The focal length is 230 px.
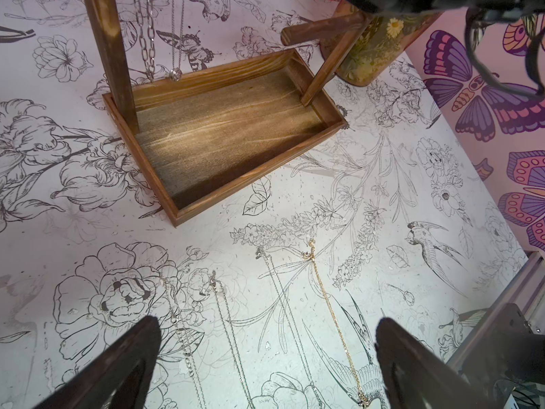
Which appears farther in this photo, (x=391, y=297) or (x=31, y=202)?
(x=391, y=297)

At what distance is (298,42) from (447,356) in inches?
17.98

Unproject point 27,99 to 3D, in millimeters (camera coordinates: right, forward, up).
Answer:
(-266, 243, 107)

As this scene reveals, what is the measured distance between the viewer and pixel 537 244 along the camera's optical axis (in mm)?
547

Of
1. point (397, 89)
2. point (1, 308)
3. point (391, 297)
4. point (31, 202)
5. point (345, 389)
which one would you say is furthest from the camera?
point (397, 89)

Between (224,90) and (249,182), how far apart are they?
6.00 inches

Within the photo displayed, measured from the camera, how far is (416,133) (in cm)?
51.5

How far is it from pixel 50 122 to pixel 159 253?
0.588 feet

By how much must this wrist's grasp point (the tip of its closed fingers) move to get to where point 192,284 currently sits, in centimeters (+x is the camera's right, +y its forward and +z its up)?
(-8.6, 15.5, -3.3)

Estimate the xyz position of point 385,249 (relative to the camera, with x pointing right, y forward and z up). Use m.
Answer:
(0.182, 0.373, -0.067)

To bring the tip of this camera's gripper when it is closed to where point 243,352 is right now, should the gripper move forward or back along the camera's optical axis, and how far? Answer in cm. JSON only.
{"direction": "forward", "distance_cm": 15.4}

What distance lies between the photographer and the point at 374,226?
0.380 m

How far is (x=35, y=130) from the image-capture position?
23.8cm

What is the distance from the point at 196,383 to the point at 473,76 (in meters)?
0.795

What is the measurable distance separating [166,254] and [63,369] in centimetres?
11.6

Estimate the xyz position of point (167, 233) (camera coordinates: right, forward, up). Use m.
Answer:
(-0.118, 0.257, -0.030)

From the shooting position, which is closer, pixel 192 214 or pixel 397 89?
pixel 192 214

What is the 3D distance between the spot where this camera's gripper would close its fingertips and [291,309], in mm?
203

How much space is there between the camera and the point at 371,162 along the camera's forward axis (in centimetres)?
42.7

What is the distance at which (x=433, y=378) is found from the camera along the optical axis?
70 mm

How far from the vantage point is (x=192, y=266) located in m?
0.257

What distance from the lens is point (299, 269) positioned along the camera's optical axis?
0.305 metres

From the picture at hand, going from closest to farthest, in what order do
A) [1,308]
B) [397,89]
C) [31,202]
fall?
1. [1,308]
2. [31,202]
3. [397,89]

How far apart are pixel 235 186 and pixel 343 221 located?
0.602 feet

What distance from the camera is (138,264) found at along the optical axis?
0.780ft

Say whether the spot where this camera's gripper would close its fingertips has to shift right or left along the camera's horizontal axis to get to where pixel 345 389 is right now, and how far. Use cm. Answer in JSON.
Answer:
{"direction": "right", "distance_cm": 8.9}
